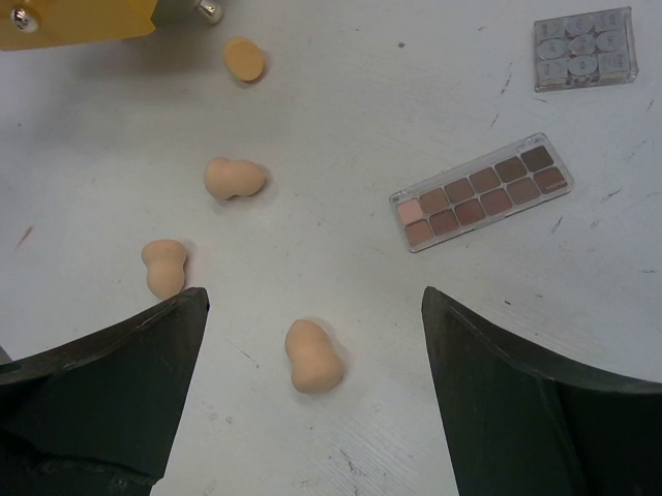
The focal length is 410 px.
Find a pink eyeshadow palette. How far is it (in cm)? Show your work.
Pixel: (524, 175)
Edges: (398, 224), (559, 160)
Size in the image = sqrt((559 - 398)^2 + (224 - 160)^2) = 173 px
True size: about 13.1 cm
Depth = focal length * true size / size in the image = 410 * 13.1 / 173 = 31.0 cm
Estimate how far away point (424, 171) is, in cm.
34.4
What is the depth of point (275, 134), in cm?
40.7
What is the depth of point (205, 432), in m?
0.331
